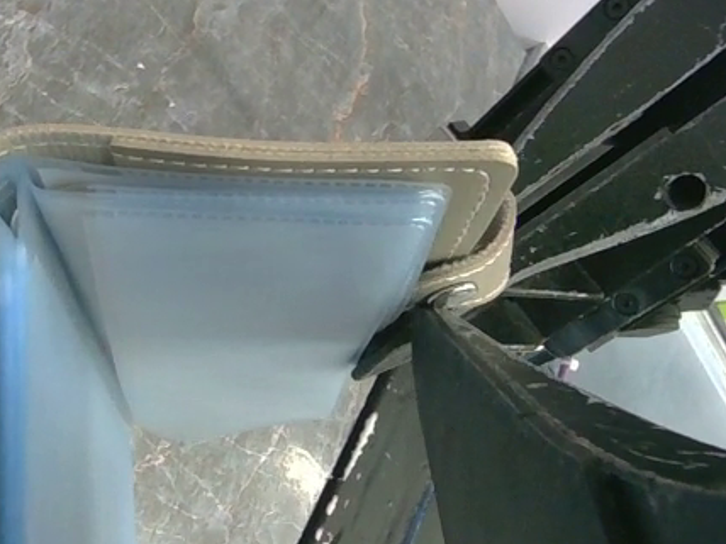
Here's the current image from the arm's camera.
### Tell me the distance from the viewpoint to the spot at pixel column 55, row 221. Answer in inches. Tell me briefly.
The z-distance from the camera to the spot at pixel column 55, row 221 is 3.9 in.

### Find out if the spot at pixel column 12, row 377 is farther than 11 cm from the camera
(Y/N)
N

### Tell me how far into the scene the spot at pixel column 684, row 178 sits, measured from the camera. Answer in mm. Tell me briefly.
The z-distance from the camera to the spot at pixel column 684, row 178 is 173 mm.

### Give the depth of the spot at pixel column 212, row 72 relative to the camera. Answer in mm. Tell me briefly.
The spot at pixel column 212, row 72 sits 376 mm from the camera.

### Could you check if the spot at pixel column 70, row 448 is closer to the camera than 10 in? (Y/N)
Y

